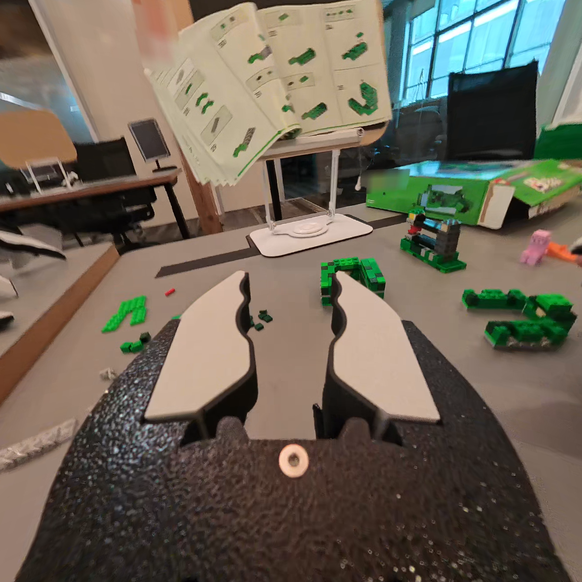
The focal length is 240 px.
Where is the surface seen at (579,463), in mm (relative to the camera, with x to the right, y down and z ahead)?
(160, 96, 136)

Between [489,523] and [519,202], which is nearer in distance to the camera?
[489,523]

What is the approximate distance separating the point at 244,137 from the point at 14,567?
428mm

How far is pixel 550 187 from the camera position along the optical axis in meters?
0.387

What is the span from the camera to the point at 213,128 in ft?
1.155

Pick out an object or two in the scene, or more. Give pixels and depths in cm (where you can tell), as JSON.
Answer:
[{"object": "flat green plate", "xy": [126, 313], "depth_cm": 32.9}, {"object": "white stand", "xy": [312, 234], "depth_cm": 47.9}, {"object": "green box", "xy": [472, 192], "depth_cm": 41.2}, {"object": "large green assembly", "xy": [529, 321]}, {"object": "grey table", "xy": [315, 362], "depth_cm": 22.0}, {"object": "green arch-shaped build", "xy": [356, 277]}]

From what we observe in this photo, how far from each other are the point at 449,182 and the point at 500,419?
16.52 inches

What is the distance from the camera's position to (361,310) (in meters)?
0.098

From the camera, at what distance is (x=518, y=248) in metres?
0.347

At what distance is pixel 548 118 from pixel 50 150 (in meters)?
5.036

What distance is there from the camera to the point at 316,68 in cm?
38.6

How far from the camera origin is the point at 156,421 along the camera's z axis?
0.060m

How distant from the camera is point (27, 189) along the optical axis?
1.489 meters

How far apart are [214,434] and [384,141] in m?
4.180

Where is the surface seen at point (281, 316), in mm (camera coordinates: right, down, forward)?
(-11, 30, 283)

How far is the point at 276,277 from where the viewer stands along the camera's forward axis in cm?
36.4

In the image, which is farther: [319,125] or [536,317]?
[319,125]

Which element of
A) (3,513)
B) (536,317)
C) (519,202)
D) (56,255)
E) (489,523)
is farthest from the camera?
(56,255)
